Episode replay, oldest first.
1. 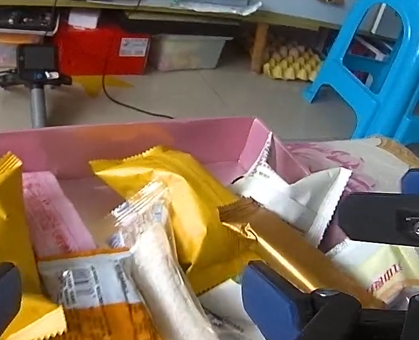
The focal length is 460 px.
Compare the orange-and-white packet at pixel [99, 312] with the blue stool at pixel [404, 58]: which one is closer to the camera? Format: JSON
{"value": "orange-and-white packet"}
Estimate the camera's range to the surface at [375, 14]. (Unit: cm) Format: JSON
{"value_cm": 136.5}
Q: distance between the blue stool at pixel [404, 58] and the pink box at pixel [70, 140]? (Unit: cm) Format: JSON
{"value_cm": 97.4}
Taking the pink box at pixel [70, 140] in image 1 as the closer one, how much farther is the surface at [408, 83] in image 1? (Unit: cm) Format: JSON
{"value_cm": 74.2}
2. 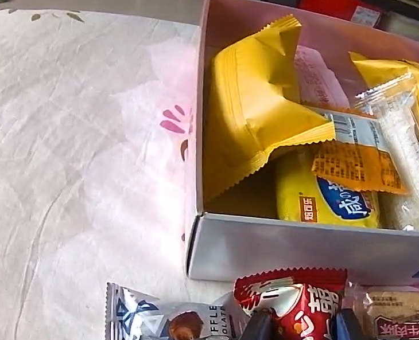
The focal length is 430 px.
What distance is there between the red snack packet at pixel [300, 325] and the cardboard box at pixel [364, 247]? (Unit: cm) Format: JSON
{"value_cm": 5.2}
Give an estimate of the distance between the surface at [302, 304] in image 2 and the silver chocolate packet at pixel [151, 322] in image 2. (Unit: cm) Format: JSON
{"value_cm": 6.0}
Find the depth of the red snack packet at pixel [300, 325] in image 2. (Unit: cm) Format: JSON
{"value_cm": 13.4}
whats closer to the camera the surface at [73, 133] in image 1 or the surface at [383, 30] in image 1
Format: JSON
{"value": "surface at [73, 133] in image 1"}
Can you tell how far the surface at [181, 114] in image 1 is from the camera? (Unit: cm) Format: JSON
{"value_cm": 108.2}
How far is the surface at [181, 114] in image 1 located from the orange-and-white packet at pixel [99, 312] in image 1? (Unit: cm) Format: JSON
{"value_cm": 90.5}
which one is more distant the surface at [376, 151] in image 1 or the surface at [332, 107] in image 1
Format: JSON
{"value": "surface at [332, 107] in image 1"}
